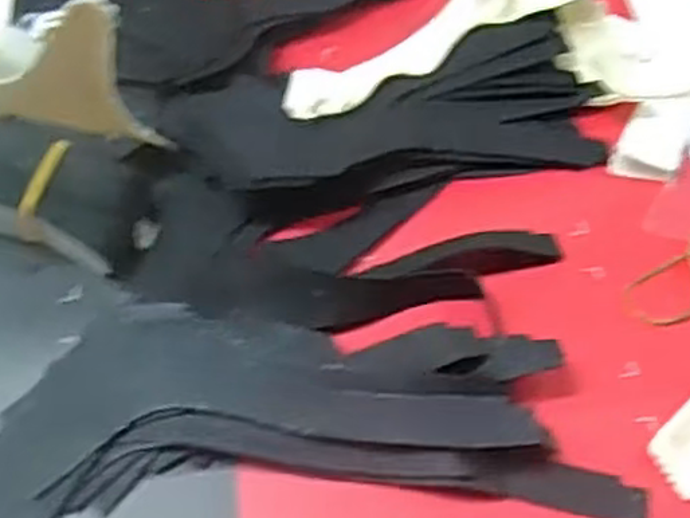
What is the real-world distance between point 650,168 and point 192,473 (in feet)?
0.79

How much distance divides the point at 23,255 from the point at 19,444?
84 millimetres

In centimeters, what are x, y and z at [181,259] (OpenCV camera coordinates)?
(-6.8, 0.0, 39.0)

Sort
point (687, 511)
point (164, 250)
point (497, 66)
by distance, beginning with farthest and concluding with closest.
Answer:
point (497, 66), point (164, 250), point (687, 511)

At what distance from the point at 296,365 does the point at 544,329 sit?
0.340ft

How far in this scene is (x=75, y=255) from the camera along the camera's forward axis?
38.3cm

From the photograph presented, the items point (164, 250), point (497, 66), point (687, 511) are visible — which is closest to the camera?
point (687, 511)

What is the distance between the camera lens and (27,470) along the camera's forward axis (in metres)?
0.35

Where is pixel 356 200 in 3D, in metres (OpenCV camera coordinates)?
(0.005, -0.026, 0.405)

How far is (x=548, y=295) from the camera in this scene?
0.39 m

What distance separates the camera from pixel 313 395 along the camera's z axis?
34.6cm

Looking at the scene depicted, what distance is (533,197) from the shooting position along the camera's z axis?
1.341ft

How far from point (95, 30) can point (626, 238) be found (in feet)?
0.77

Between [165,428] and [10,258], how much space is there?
0.11 metres

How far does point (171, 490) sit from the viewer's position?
346 millimetres

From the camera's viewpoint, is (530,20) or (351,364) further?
(530,20)

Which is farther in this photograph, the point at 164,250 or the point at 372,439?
the point at 164,250

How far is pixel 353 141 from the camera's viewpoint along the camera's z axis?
396 mm

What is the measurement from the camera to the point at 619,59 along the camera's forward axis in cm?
43.7

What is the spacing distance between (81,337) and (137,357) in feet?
0.10

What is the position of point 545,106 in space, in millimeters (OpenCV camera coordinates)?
(96, -73, 432)

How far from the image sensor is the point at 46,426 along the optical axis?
0.35 m
